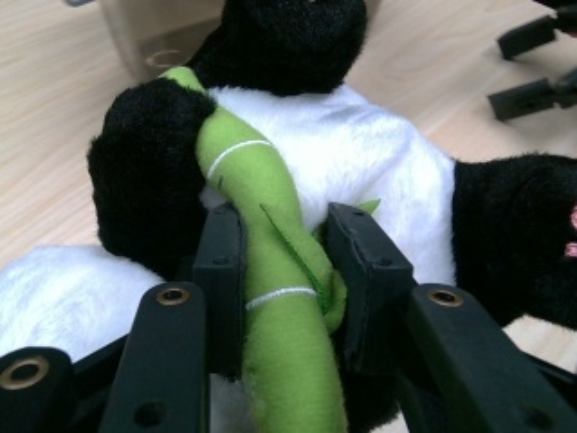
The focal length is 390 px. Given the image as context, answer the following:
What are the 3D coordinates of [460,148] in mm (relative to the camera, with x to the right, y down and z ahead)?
(131, -52, 312)

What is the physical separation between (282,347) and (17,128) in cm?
31.0

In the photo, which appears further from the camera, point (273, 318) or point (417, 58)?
point (417, 58)

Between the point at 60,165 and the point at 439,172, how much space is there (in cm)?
25.8

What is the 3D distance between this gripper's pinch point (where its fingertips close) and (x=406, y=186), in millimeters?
36

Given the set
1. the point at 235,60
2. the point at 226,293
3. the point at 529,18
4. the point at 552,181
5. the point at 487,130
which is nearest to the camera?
the point at 226,293

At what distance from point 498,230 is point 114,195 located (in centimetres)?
9.5

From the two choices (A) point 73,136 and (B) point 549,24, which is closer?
(A) point 73,136

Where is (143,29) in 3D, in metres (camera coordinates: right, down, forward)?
(-0.088, -0.113, 0.229)

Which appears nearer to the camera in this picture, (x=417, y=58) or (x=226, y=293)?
(x=226, y=293)

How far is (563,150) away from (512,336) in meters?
0.171

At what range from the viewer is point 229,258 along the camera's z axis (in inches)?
2.86

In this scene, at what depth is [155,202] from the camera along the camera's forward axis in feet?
0.308

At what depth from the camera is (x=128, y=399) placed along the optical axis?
0.047 meters

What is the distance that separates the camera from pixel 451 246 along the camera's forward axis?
10.9 centimetres

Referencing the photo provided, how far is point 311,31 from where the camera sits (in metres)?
0.105

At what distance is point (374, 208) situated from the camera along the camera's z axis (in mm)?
103

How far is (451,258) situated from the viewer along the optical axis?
0.110 m

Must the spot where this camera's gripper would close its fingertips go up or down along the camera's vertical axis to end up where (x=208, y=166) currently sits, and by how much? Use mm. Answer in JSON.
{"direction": "up", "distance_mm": 19}

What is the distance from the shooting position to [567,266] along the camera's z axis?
0.089 m

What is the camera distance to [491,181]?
104mm

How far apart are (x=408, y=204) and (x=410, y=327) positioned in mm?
41

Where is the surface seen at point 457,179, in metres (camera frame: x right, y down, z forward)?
(0.047, -0.010, 0.114)

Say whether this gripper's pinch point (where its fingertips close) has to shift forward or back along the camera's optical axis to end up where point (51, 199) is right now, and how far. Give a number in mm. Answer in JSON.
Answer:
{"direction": "forward", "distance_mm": 137}

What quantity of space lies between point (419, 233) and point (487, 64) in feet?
1.125

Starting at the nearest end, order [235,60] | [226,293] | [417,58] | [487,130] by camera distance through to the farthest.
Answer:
[226,293], [235,60], [487,130], [417,58]

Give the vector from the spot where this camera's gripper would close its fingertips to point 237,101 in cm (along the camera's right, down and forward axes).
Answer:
(-1.5, -4.2, 0.3)
